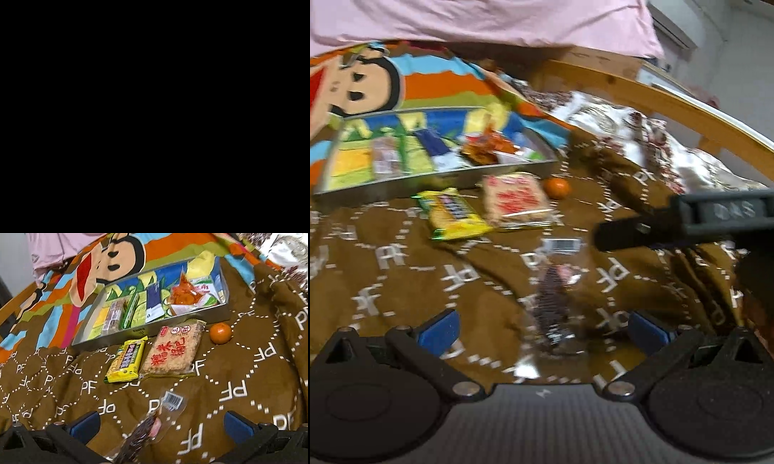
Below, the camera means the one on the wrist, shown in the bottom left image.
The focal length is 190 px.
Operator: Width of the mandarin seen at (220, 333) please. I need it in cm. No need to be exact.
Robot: 3
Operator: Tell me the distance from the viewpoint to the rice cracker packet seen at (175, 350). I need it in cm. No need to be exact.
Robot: 27
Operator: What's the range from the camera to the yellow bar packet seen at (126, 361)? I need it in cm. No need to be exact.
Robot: 31
